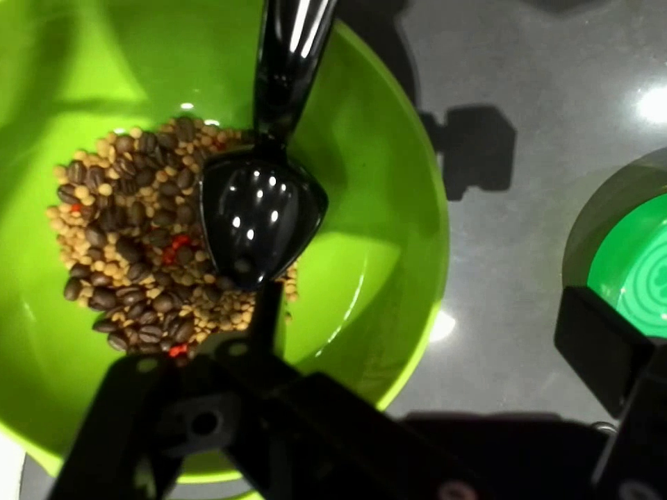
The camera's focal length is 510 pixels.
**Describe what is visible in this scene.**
A large lime-green bowl holding coffee beans, small tan pellets and a few red bits sits on a shiny grey surface, with a glossy black utensil resting in it. A brighter green round item is partly visible at the right edge. Dark, blurry gripper parts cover the bottom of the view.

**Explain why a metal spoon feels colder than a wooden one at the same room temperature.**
Metal conducts heat away from your hand faster than wood does.

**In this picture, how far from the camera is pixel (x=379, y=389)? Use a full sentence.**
Pixel (x=379, y=389) has a depth from the camera of 7.8 in.

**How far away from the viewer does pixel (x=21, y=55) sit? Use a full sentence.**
From where the picture was taken, pixel (x=21, y=55) is about 6.8 in away.

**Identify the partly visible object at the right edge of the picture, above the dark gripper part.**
It is a bright green round item, possibly a cup or dish, with ring-like markings inside.

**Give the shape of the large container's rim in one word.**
Round

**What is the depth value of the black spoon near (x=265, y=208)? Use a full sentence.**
The distance between the camera and the black spoon near (x=265, y=208) comes out to 7.9 in.

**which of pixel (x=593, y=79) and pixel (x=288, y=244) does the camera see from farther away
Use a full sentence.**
Comparing how far pixel (x=593, y=79) and pixel (x=288, y=244) are from the camera, the farther is pixel (x=593, y=79).

